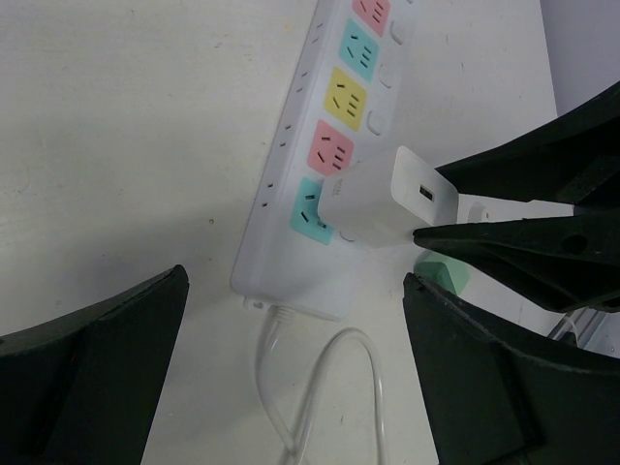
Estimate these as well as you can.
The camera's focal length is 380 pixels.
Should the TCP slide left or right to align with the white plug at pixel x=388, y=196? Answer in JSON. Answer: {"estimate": "right"}
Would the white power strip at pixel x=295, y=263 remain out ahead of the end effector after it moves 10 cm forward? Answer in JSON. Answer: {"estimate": false}
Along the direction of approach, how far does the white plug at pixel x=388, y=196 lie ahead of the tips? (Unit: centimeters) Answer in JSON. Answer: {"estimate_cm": 4.5}
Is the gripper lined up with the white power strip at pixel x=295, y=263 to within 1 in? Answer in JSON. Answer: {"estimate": false}
